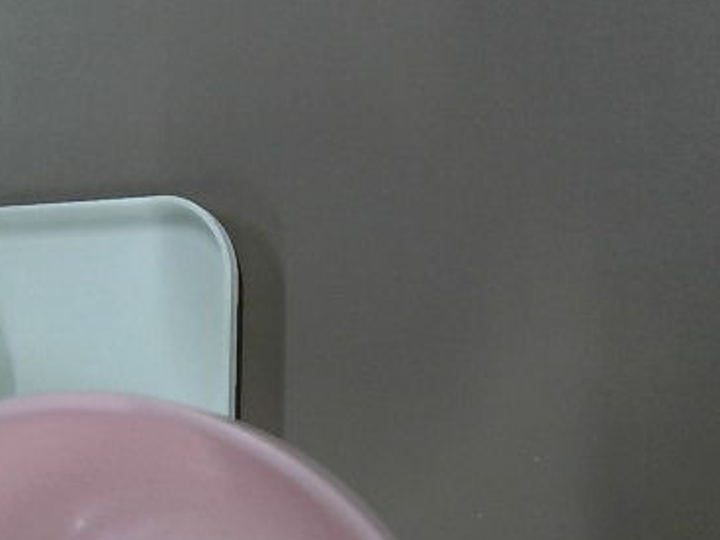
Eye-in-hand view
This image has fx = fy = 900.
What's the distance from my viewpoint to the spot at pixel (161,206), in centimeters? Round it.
38 centimeters.

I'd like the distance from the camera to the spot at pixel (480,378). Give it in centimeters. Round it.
33 centimeters.

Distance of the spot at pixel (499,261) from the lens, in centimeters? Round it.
32 centimeters.

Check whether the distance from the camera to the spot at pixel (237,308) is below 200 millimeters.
No.

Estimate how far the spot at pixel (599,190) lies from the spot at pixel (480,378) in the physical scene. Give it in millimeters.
79 millimeters.

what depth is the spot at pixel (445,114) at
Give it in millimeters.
338 millimeters.

